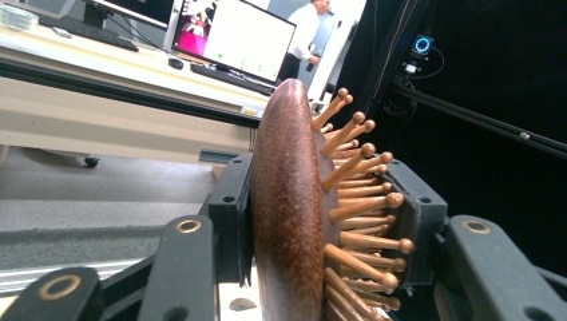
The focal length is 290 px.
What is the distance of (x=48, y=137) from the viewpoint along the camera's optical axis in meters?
1.098

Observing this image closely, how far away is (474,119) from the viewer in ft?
3.468

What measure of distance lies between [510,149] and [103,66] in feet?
4.757

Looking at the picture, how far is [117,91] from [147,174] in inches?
41.64

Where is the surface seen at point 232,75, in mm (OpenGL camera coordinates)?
(-288, 471, -1606)

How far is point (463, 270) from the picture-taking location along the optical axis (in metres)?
0.062

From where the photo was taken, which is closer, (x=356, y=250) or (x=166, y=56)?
(x=356, y=250)

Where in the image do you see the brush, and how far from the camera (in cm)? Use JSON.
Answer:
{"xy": [288, 206], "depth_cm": 7.1}

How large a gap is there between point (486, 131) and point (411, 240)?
1216mm

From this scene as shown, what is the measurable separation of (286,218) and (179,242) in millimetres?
25

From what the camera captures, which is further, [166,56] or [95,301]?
[166,56]

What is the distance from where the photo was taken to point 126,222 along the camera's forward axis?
1.361 metres

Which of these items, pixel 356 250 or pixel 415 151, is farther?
pixel 415 151

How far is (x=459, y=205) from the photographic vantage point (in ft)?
3.812

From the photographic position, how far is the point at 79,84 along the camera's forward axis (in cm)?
79.3

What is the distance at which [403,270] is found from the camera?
0.264 feet

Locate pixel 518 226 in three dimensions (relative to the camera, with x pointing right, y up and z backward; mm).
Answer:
(806, -227, -990)

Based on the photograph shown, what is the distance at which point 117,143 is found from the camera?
1.232 m
